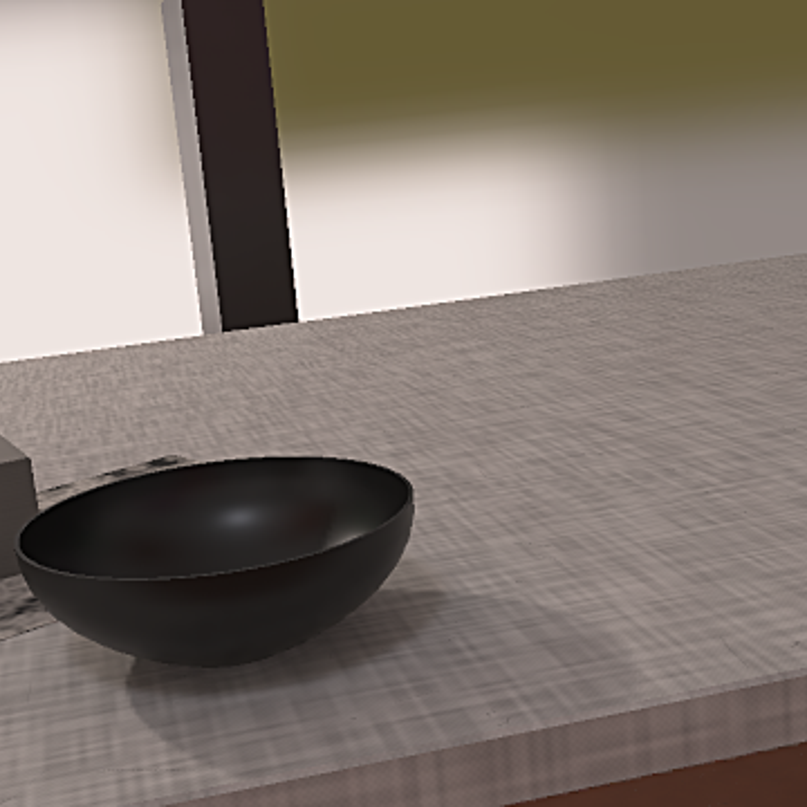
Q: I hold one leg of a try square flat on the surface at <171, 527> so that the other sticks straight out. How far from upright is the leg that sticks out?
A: 54°.
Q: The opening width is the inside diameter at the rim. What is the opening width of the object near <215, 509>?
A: 16.0 cm.
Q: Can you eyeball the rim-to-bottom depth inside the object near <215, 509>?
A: 5.4 cm.
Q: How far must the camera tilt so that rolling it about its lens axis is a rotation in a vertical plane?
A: 12°.
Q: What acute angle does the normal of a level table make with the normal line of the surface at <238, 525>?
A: 49°.
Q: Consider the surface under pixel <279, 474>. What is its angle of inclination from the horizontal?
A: 81°.
